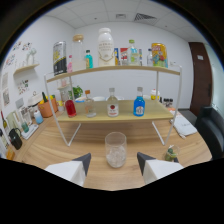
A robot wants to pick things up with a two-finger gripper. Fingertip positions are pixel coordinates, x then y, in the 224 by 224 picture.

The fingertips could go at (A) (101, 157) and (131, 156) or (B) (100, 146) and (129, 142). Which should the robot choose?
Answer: B

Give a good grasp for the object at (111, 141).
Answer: [[102, 146], [129, 144]]

